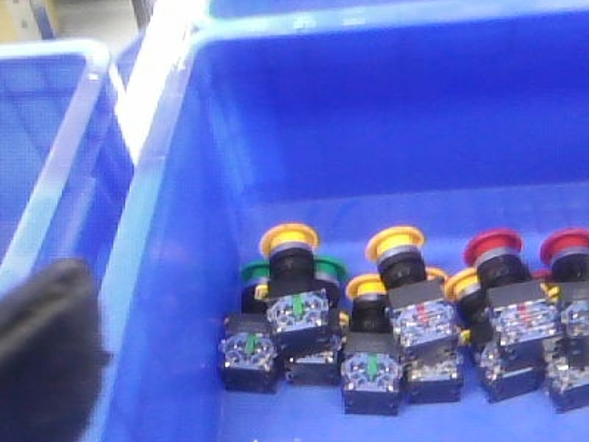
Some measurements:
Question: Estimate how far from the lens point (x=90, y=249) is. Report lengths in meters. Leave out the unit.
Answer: 0.410

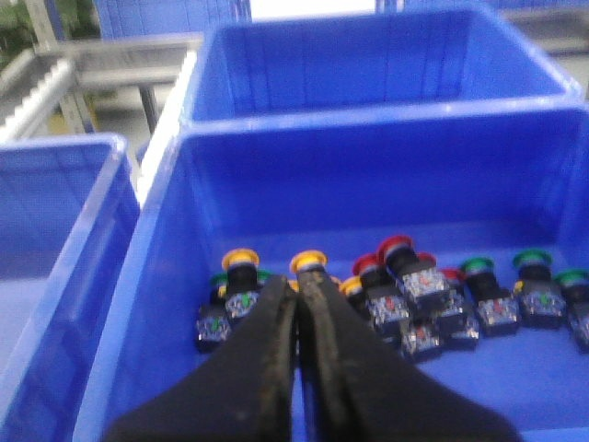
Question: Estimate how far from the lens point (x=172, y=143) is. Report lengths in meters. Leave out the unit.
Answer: 0.448

